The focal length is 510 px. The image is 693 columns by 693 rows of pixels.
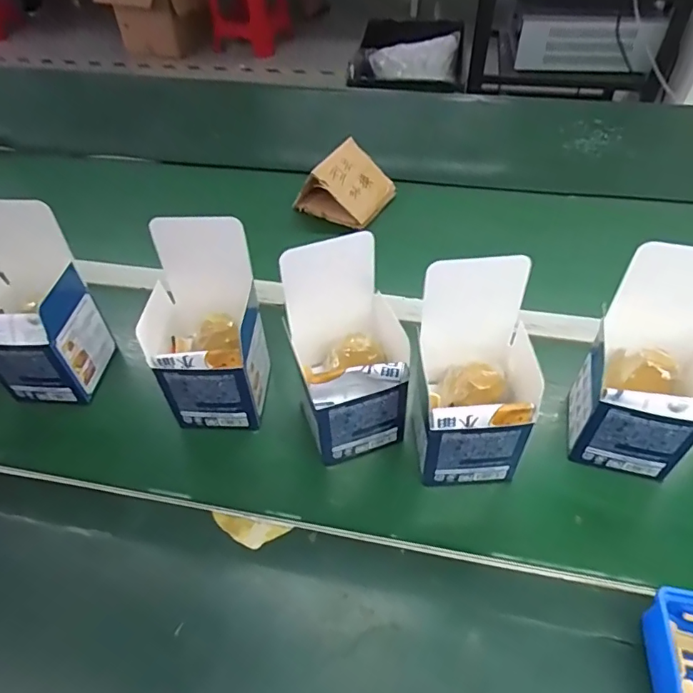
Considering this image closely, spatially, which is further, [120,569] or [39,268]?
[39,268]

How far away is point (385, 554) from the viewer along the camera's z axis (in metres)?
0.41

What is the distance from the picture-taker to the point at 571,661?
36.1 centimetres

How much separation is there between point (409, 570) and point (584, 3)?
199.7cm

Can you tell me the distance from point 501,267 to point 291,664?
32.6cm

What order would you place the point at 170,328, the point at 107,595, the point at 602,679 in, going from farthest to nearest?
1. the point at 170,328
2. the point at 107,595
3. the point at 602,679

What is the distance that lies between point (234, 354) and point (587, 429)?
1.017ft

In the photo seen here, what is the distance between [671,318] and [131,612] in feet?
1.61

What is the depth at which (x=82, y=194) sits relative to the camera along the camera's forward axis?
101.8 cm

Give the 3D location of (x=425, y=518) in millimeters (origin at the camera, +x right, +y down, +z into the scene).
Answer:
(76, 166, 496)

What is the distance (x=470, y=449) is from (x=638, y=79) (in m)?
2.01

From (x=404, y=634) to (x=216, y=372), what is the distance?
0.834 ft

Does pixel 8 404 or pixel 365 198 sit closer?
pixel 8 404

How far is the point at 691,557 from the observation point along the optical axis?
1.600ft

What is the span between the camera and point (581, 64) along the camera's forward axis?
6.089 ft

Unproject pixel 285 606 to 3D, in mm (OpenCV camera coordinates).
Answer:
(-47, 200, 395)

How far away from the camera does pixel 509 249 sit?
2.616ft

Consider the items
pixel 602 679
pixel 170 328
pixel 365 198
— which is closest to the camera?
pixel 602 679

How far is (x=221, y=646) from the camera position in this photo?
0.38m

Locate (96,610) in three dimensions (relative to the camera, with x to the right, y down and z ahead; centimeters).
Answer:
(-19.5, 20.6, 40.1)

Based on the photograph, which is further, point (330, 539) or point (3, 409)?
point (3, 409)

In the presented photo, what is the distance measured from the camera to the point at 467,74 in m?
2.27

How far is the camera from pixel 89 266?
0.56m
